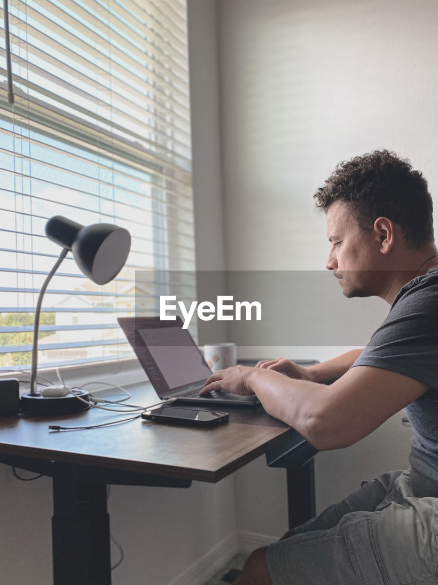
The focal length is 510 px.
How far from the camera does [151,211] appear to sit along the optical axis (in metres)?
2.07

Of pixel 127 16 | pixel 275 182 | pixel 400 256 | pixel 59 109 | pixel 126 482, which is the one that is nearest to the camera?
pixel 126 482

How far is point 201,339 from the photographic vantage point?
228 centimetres

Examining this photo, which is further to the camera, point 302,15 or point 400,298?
point 302,15

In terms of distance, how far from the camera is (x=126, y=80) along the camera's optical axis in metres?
1.95

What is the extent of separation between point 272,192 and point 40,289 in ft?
3.96

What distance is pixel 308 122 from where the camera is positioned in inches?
87.8

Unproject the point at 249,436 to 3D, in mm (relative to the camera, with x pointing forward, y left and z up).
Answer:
(994, -59, -282)

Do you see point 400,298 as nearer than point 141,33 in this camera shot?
Yes

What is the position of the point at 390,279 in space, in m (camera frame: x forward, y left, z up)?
(1.24, -0.41, 0.03)

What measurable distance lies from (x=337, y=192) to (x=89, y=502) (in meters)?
0.92

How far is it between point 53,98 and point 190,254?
0.90m

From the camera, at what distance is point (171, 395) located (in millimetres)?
1404

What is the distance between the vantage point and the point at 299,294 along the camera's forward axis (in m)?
2.23

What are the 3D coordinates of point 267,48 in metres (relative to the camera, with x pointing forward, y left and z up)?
(2.36, -0.22, 1.10)

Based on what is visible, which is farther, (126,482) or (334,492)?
(334,492)

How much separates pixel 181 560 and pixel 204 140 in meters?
1.78

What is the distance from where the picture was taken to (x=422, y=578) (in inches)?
34.4

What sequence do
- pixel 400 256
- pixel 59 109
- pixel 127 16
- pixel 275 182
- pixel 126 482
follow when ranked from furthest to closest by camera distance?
pixel 275 182 > pixel 127 16 > pixel 59 109 > pixel 400 256 > pixel 126 482

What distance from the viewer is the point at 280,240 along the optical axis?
7.49 feet

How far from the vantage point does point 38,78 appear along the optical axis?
1543 millimetres

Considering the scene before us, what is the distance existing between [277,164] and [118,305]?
100cm

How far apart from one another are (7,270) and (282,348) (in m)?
1.26
